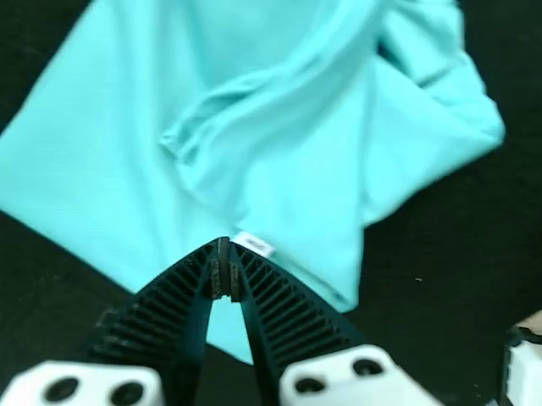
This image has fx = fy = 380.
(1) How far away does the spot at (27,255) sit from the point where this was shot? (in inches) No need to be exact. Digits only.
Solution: 8
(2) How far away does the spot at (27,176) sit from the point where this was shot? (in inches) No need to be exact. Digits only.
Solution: 7
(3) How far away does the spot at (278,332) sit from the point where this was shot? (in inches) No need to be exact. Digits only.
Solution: 4
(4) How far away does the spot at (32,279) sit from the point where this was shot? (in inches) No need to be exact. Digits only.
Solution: 8
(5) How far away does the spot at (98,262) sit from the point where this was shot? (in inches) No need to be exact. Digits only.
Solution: 8
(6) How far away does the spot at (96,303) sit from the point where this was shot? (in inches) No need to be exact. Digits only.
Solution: 9
